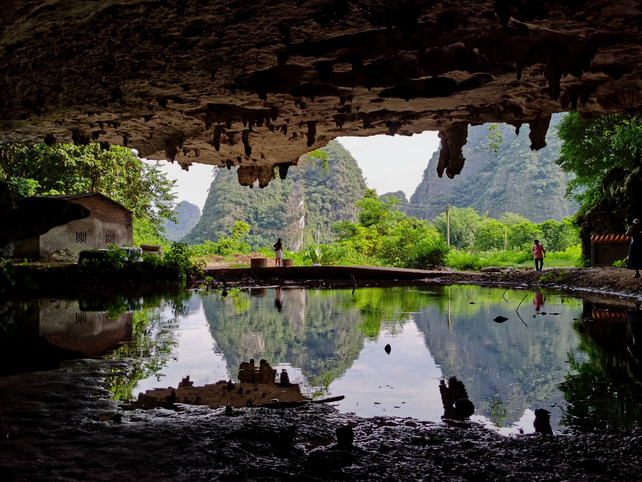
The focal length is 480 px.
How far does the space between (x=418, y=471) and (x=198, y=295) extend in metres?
11.5

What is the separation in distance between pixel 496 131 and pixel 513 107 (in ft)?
29.5

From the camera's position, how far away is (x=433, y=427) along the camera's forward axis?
330 cm

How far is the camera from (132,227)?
2599 centimetres

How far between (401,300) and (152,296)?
6654 millimetres

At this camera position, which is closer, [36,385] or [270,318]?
[36,385]

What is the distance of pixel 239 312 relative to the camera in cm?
945

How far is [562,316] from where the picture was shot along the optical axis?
28.3ft

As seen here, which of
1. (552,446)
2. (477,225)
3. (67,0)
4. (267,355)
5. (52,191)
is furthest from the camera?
(477,225)

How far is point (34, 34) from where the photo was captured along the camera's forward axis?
4656mm

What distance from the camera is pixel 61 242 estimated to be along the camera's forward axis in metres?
22.0

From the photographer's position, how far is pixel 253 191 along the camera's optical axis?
7549cm

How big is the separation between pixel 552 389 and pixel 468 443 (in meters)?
1.63

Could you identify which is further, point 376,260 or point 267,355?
point 376,260

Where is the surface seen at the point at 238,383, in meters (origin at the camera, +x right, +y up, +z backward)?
(-0.78, -1.35, -4.50)

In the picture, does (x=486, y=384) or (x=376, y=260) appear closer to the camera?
(x=486, y=384)

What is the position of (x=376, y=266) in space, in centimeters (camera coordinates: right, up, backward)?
(278, -126, -2408)

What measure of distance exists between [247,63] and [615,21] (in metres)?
3.61

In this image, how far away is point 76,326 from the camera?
7.48m

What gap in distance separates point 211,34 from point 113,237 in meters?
22.3

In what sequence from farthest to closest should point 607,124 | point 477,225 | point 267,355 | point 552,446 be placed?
point 477,225 → point 607,124 → point 267,355 → point 552,446

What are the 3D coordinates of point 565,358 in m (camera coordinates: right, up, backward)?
(2.71, -1.30, -5.35)

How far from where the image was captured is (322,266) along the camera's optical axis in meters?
19.7
